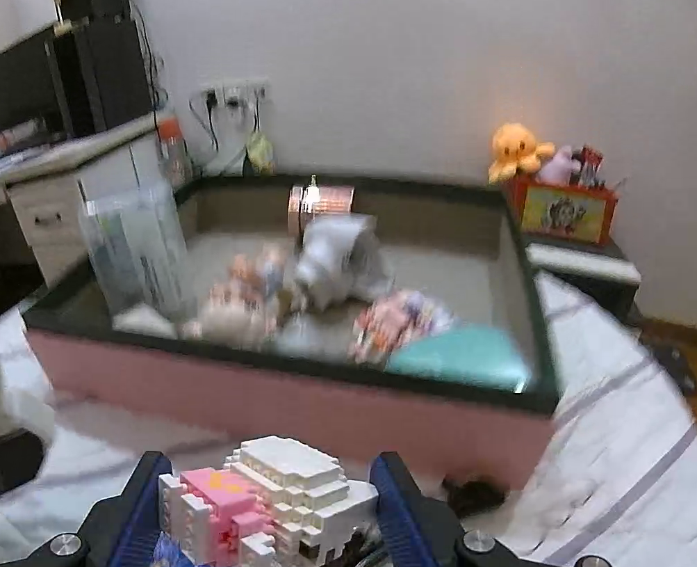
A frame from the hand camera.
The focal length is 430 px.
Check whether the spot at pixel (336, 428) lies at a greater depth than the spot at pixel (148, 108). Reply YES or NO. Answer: NO
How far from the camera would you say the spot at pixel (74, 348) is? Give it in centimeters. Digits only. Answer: 18.7
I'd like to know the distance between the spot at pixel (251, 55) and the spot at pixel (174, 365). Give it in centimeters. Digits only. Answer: 128.0
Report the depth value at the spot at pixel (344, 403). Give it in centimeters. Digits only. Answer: 16.0
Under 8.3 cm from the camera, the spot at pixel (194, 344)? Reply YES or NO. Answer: NO
